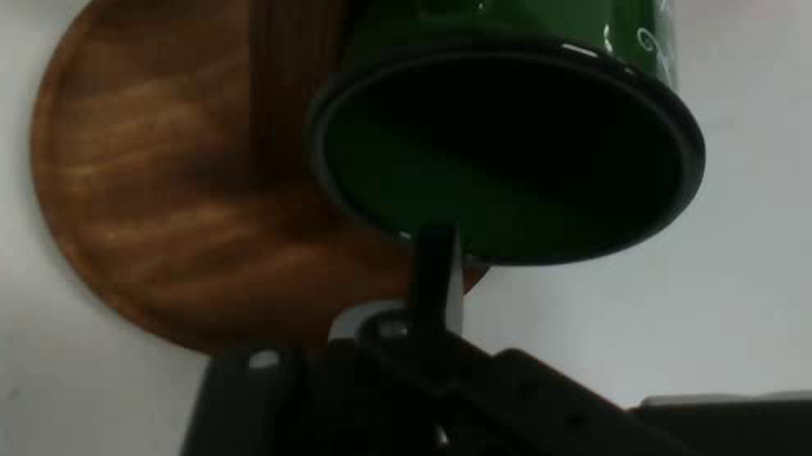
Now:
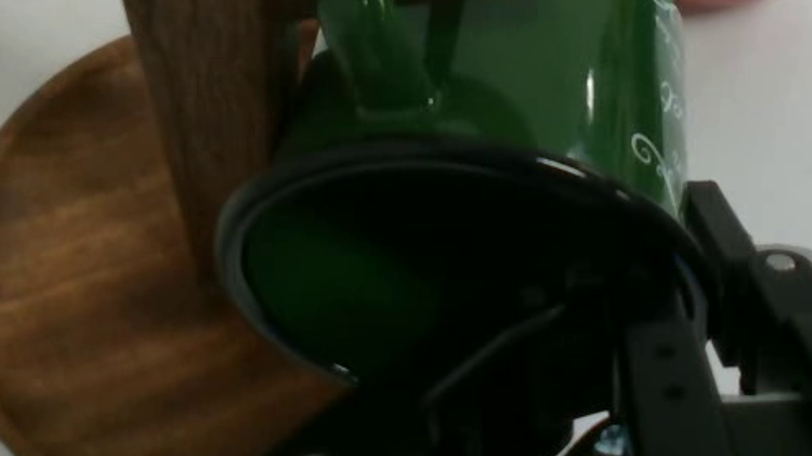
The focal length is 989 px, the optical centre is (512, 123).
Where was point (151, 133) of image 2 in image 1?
[212, 28]
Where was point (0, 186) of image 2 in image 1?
[78, 64]
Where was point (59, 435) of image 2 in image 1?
[129, 280]
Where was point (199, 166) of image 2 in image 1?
[279, 37]
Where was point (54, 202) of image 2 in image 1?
[126, 81]
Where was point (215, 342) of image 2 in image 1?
[267, 211]
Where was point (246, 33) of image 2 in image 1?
out of view
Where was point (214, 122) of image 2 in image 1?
out of view
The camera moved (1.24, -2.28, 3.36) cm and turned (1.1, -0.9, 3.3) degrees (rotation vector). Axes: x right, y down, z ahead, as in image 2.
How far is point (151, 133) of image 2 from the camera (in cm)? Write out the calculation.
Same point in image 1: (212, 28)
Lens distortion: small
Corrected for the turn = (212, 28) rotated by (-1.1, 0.9, -3.3) degrees = (225, 64)
Shift in x = 225 - 151 = 74 px
Pixels from centre = 225 - 512 = -287 px
Depth = (focal length * move right - pixels from centre * move ahead) / shift = (989 * 1.24 - (-287) * 3.36) / 74 = (1226.36 - (-964.32)) / 74 = 2190.68 / 74 = 29.6 cm
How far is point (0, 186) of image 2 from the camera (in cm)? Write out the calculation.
Same point in image 1: (78, 64)
Lens distortion: small
Corrected for the turn = (78, 64) rotated by (-1.1, 0.9, -3.3) degrees = (95, 108)
Shift in x = 95 - 0 = 95 px
Pixels from centre = 95 - 512 = -417 px
Depth = (focal length * move right - pixels from centre * move ahead) / shift = (989 * 1.24 - (-417) * 3.36) / 95 = (1226.36 - (-1401.12)) / 95 = 2627.48 / 95 = 27.7 cm
